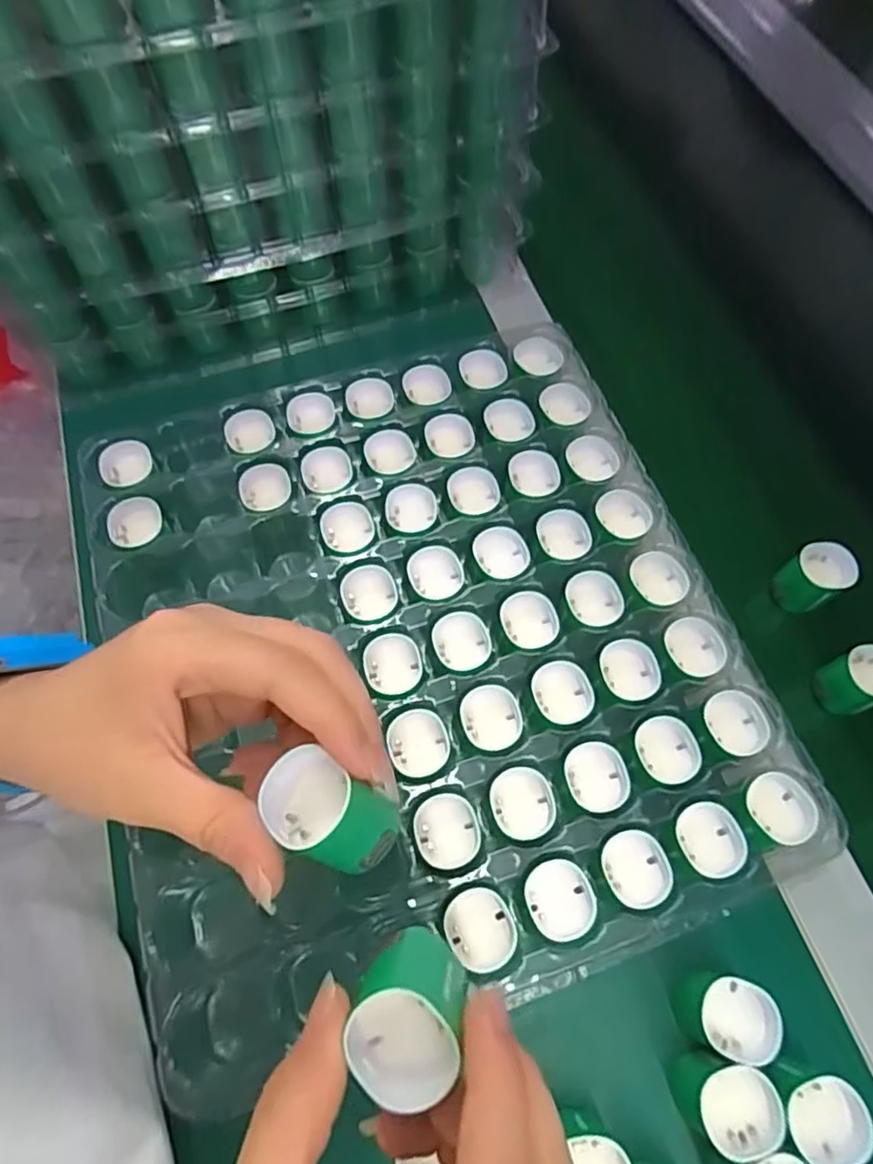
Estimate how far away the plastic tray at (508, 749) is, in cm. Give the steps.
Edge pixels: (158, 1078), (843, 818)
True size ≈ 36.5 cm
Apparent size = sqrt((843 - 158)^2 + (1078 - 818)^2) = 733 px
Focal length ≈ 660 px
Depth = focal length * true size / apparent size = 660 * 36.5 / 733 = 32.9 cm
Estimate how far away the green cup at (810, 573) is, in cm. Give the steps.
Edge pixels: (773, 598), (852, 553)
True size ≈ 5.1 cm
Apparent size = sqrt((852 - 773)^2 + (598 - 553)^2) = 91 px
Depth = focal length * true size / apparent size = 660 * 5.1 / 91 = 37.0 cm
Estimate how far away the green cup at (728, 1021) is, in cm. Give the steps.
Edge pixels: (673, 988), (783, 1043)
True size ≈ 5.1 cm
Apparent size = sqrt((783 - 673)^2 + (1043 - 988)^2) = 123 px
Depth = focal length * true size / apparent size = 660 * 5.1 / 123 = 27.4 cm
